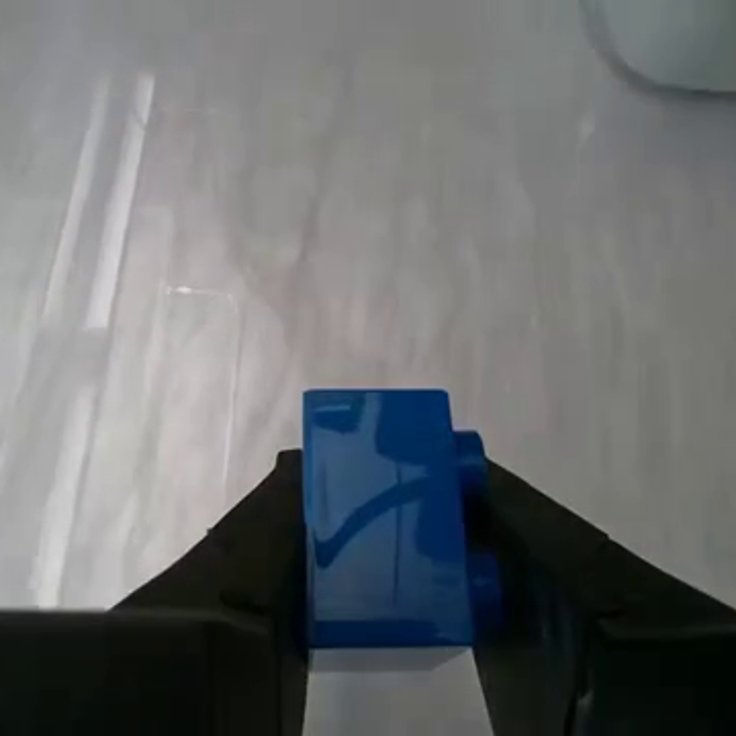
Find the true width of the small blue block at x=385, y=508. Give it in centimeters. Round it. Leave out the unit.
2
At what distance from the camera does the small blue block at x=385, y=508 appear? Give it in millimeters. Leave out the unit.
83
